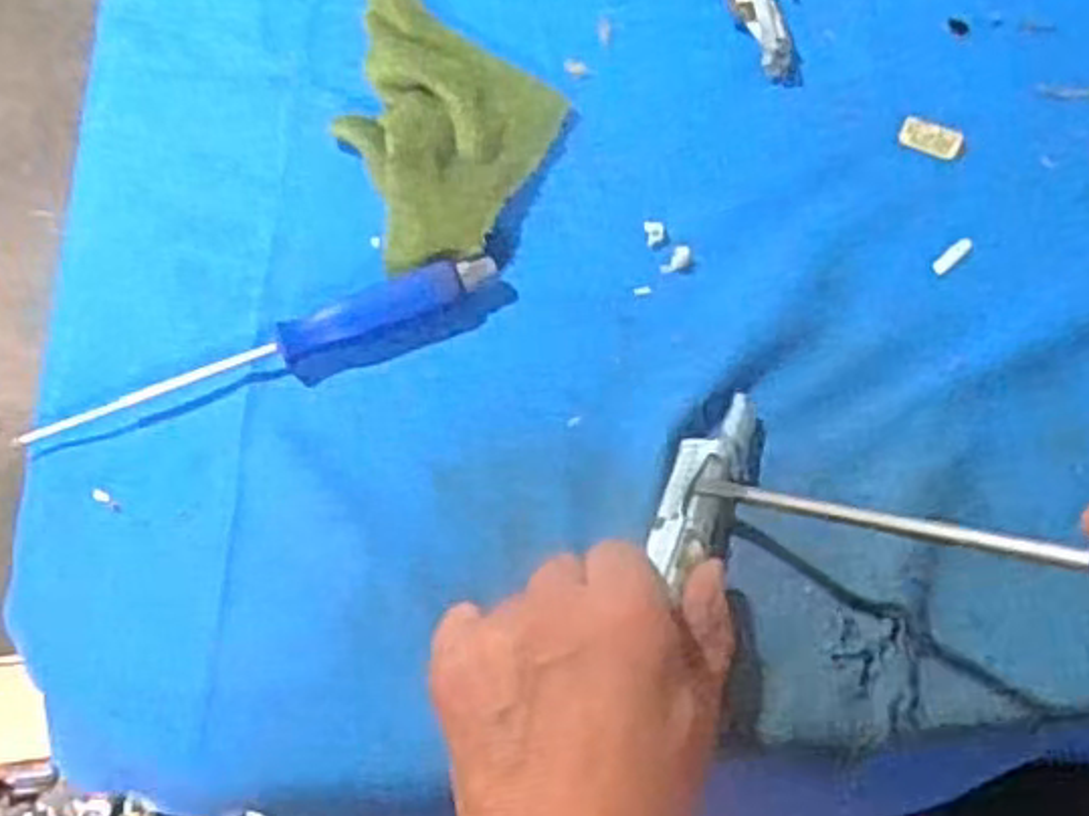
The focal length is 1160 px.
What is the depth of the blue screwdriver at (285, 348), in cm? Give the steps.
Edges: (21, 449), (495, 260)
Real size across the view ~ 20.0 cm
Apparent size = sqrt((495 - 21)**2 + (449 - 260)**2) = 510 px
Distance = focal length * real size / apparent size = 1160 * 20.0 / 510 = 45.5 cm
